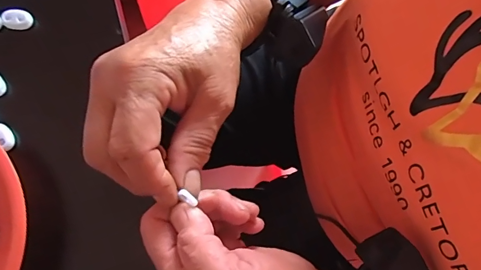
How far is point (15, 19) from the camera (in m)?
0.290
